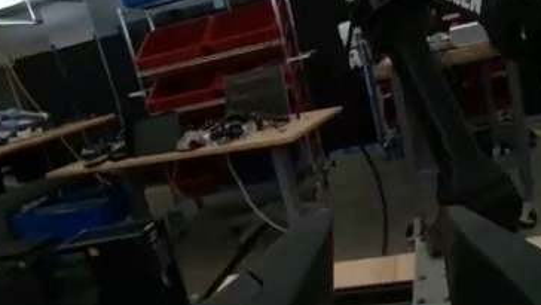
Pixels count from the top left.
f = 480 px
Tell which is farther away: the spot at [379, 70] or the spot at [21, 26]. the spot at [21, 26]
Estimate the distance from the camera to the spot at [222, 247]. ~10.6 feet
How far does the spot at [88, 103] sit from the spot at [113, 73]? ~1.1 feet
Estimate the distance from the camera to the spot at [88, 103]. ~14.0 feet
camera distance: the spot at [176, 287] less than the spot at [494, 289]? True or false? false
